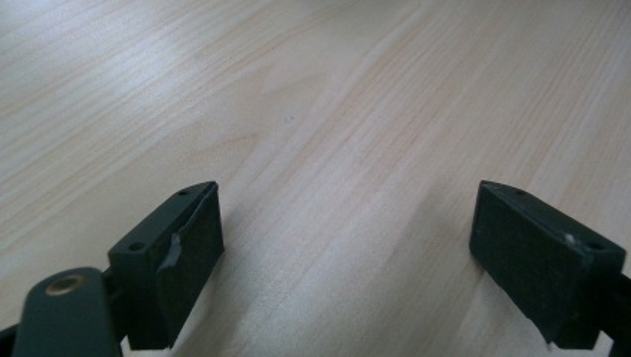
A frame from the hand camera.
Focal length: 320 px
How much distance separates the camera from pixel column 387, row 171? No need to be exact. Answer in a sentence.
I'd estimate 117 millimetres.

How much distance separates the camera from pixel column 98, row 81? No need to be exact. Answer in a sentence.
I'd estimate 137 millimetres.

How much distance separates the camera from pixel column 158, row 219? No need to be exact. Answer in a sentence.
I'd estimate 68 millimetres.

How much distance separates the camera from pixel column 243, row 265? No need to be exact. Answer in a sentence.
I'd estimate 101 millimetres.

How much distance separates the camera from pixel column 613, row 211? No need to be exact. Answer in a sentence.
I'd estimate 111 millimetres.

